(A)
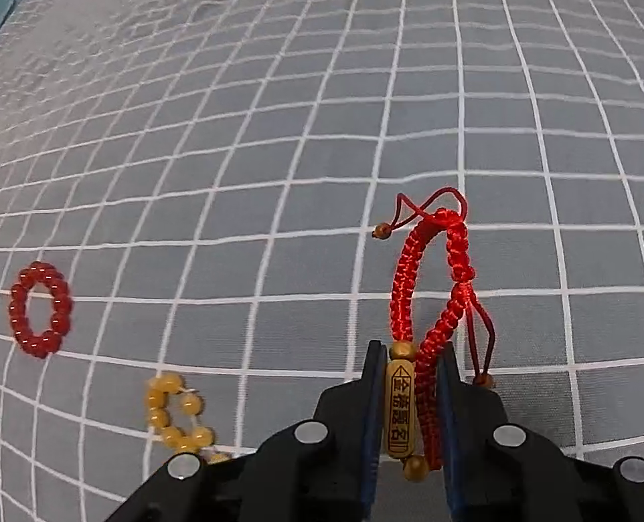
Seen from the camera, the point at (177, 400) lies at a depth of 18.4 cm.
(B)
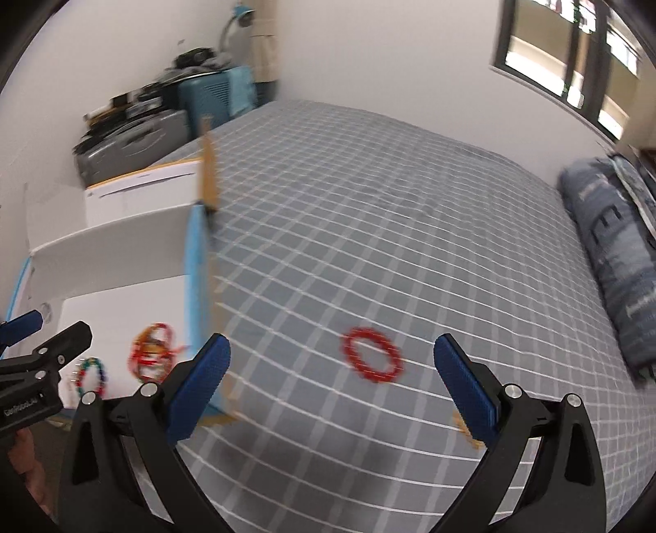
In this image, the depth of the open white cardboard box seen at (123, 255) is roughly 26.2 cm.
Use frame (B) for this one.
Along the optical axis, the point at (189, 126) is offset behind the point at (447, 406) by 51.3 cm.
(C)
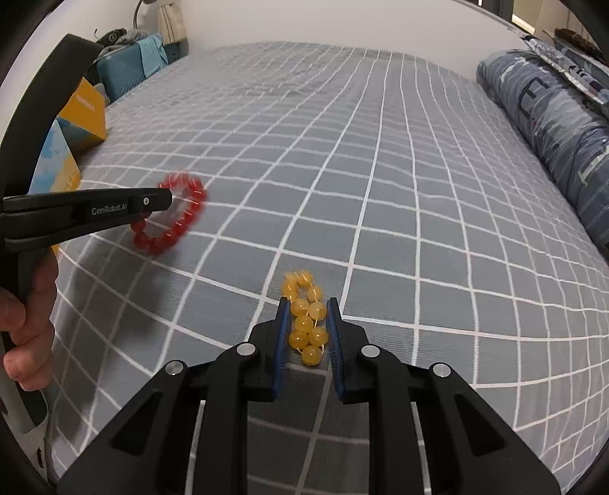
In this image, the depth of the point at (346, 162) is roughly 24.3 cm.
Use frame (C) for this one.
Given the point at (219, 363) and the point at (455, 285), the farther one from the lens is the point at (455, 285).
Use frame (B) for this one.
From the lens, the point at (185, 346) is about 26.3 cm away.
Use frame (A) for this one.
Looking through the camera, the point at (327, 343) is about 18.4 cm away.
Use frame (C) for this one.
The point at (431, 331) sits 12.8 cm from the camera.
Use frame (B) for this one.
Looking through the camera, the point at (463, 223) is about 55.3 cm away.
